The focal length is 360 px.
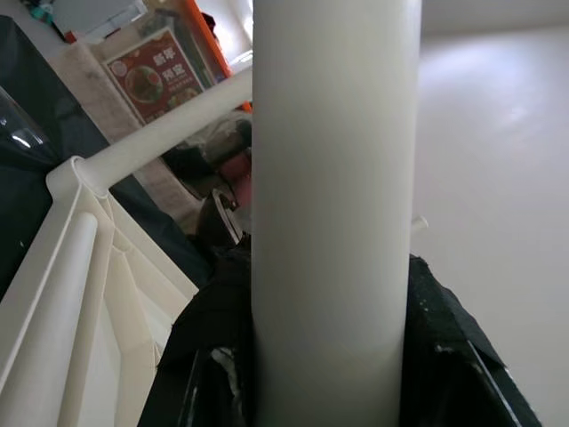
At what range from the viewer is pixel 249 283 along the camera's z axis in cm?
7.2

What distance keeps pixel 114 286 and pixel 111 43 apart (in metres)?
0.788

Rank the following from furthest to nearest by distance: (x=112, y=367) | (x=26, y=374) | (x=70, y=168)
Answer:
(x=70, y=168) > (x=112, y=367) > (x=26, y=374)

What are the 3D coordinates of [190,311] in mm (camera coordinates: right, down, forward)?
(-17, 18, 67)

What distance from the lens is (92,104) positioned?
896mm

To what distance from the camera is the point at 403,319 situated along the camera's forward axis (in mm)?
66

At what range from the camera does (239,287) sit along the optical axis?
0.071m

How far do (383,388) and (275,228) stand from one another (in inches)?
1.33

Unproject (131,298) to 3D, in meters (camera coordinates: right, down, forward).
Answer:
(-0.159, 0.087, 0.374)

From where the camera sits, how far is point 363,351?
0.059 meters

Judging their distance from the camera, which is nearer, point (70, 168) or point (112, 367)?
point (112, 367)

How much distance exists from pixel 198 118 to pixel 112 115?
2.063 ft

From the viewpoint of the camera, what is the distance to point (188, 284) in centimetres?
49.9

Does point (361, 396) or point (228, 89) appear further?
point (228, 89)

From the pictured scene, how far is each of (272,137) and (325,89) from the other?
0.039ft

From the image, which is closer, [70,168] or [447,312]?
[447,312]

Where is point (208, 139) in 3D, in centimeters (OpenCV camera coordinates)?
(-21.6, -21.4, 102.5)

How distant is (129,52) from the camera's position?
0.910 metres

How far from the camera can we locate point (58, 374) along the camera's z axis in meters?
0.224

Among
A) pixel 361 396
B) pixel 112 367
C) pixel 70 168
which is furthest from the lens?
pixel 70 168

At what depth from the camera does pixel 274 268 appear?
0.199 ft

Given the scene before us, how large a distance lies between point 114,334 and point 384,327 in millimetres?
335

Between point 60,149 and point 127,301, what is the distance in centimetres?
21.9
